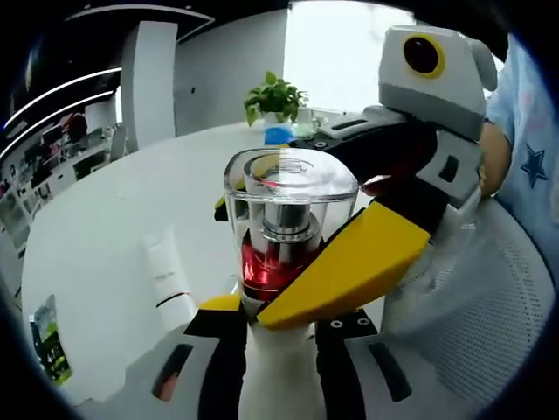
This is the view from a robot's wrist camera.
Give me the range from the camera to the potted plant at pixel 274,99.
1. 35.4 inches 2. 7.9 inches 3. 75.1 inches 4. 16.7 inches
1
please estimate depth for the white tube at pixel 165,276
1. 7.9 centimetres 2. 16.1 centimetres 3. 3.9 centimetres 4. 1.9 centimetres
2
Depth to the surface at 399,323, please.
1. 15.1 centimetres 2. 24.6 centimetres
1
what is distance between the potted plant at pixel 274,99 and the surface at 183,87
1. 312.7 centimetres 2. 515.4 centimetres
1
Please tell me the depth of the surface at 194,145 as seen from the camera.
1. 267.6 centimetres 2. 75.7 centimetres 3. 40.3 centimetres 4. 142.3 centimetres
2
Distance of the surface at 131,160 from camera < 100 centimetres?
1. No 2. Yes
2
